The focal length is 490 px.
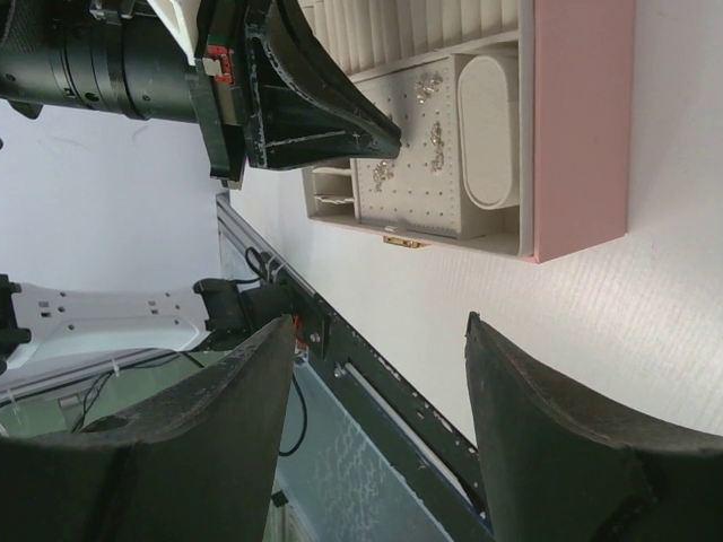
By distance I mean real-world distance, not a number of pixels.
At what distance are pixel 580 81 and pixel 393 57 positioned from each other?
0.120 metres

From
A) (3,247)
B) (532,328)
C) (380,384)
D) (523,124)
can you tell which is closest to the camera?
(523,124)

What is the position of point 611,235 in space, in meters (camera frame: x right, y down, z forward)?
(0.135, -0.019, 0.256)

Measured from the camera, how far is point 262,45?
202mm

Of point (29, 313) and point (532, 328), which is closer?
point (532, 328)

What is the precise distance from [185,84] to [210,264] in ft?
2.487

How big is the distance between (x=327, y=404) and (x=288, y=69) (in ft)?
1.706

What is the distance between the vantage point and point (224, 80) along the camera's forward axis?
0.674 feet

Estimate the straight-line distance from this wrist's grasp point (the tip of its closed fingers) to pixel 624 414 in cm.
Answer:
8.1

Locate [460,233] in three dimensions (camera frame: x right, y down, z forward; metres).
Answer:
(0.054, -0.021, 0.265)

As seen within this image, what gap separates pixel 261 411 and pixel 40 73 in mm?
202

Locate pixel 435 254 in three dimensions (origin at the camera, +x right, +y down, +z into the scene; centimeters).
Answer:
(6.3, -1.4, 40.8)

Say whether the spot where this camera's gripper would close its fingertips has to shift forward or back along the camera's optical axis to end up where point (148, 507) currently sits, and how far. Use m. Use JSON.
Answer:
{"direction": "back", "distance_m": 0.091}

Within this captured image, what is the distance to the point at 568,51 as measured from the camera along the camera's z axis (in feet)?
0.687

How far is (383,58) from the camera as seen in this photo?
305 mm

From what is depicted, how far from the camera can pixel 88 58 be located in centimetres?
21.5

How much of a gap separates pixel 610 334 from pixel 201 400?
26.9cm

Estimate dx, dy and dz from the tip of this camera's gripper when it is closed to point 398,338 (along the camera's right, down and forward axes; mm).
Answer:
(32, 50, 337)

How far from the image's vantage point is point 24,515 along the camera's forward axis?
0.141ft

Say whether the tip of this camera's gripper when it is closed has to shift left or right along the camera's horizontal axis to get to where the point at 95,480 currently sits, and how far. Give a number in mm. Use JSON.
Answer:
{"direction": "left", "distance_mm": 31}

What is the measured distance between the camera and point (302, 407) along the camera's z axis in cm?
68.3

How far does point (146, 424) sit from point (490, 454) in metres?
0.077

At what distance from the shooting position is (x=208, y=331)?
1.886 feet

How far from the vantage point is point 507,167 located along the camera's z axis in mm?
220

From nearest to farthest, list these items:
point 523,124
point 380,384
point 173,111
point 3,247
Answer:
1. point 523,124
2. point 173,111
3. point 380,384
4. point 3,247

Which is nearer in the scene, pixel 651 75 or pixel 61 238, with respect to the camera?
pixel 651 75
